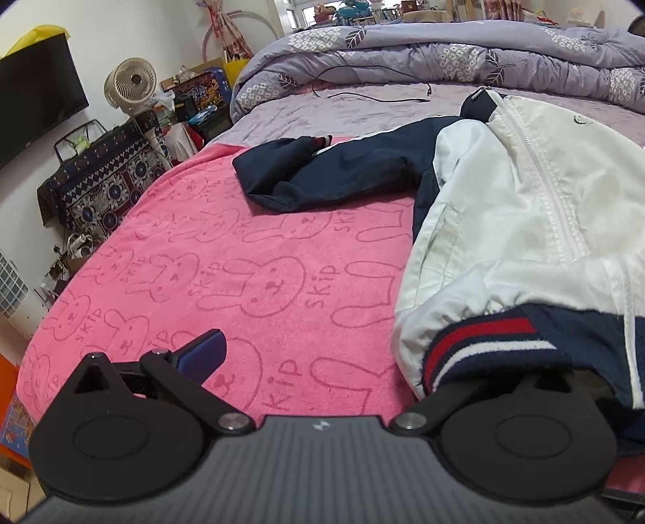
Q: Does point (123, 102) sit beyond the 51 centimeters mark from the camera?
A: yes
Q: In terms of distance from the camera, does the fan @ (131, 85) exceed point (360, 234)?
A: yes
Q: What is the distance between the camera and point (350, 51)? Tell me briefly.
A: Maybe 82.1 centimeters.
Q: Depth of the lilac quilt @ (463, 53) from the viewer? Answer in a sentence.
A: It's roughly 68.2 centimeters from the lens.
